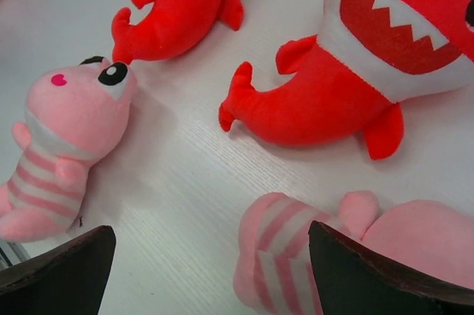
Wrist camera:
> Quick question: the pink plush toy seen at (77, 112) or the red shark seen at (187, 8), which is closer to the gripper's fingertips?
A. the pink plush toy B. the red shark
A. the pink plush toy
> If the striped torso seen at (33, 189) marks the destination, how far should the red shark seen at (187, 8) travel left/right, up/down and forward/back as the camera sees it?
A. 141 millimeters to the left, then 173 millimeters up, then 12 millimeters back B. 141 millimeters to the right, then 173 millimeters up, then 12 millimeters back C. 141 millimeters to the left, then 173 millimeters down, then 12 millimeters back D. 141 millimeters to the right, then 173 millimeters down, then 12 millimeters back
C. 141 millimeters to the left, then 173 millimeters down, then 12 millimeters back
